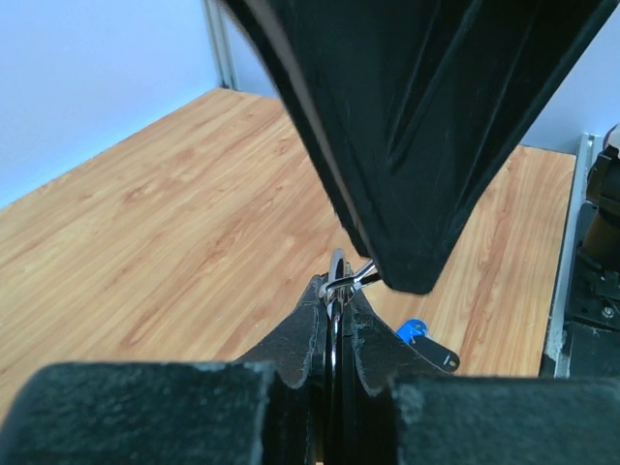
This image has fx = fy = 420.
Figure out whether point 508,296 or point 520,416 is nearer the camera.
point 520,416

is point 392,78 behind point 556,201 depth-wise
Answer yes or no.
no

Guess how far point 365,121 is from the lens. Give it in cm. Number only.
8.0

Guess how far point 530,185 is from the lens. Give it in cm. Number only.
56.5

